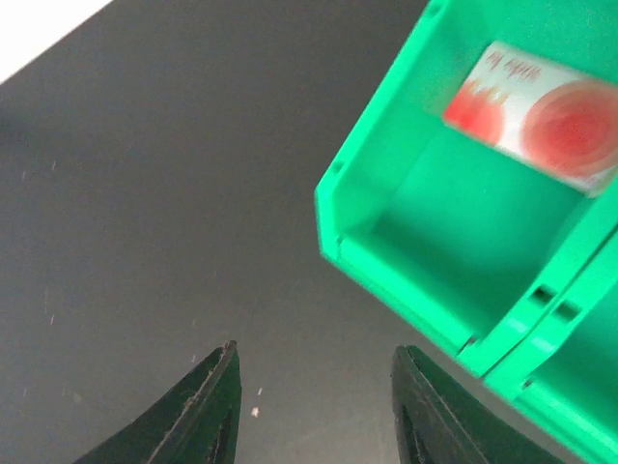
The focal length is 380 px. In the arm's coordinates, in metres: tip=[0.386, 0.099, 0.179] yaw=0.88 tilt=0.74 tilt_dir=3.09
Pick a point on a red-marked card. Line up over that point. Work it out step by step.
Red-marked card: at (547, 115)
Going straight down, the gripper lands at: (430, 317)
Error right in the image: about 0.066 m
Error up in the image: about 0.114 m
Image right, in the arm's axes = (cos(yaw), sin(yaw)) = (cos(0.88), sin(0.88)) = (0.637, 0.771)
Image up, in the arm's axes = (-sin(yaw), cos(yaw)) = (-0.771, 0.637)
Move = error right * image right + error up * image up = 0.066 * (0.637, 0.771) + 0.114 * (-0.771, 0.637) = (-0.046, 0.124) m
Goal = tip + move = (0.386, 0.099) + (-0.046, 0.124) = (0.340, 0.223) m
Distance to move = sqrt((-0.046)^2 + 0.124^2) = 0.132 m
Already lined up (within 0.02 m)? 0.132 >= 0.02, so no
